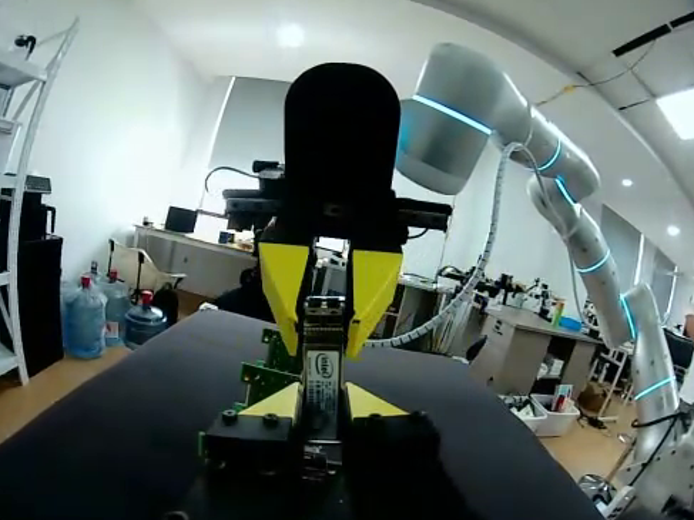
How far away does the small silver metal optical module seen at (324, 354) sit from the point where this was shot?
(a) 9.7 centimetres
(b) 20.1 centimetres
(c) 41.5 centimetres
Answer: a
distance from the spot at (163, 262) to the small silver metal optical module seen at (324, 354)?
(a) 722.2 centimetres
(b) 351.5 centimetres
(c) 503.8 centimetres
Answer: b
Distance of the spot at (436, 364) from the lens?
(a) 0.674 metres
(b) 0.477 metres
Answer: a
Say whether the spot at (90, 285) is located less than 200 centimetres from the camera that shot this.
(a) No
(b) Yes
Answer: b
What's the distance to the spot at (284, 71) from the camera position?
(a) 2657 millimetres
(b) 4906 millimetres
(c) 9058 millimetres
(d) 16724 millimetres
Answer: a
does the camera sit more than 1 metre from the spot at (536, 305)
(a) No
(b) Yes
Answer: b
